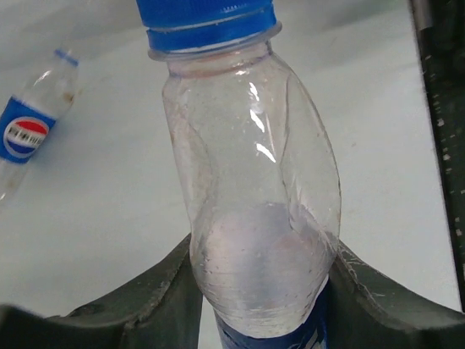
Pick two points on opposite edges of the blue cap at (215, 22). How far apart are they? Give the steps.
Real size ≈ 2.9 cm
Opposite edges: (143, 22), (276, 22)
Size in pixels = 276 - 143 = 133 px
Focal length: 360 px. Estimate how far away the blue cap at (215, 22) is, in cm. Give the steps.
Depth = focal length · real size / size in pixels = 360 · 2.9 / 133 = 7.8 cm
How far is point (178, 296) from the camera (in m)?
0.09
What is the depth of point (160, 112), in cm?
44.5
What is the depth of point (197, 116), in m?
0.08
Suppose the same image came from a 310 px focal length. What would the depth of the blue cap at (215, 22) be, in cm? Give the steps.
Depth = focal length · real size / size in pixels = 310 · 2.9 / 133 = 6.8 cm
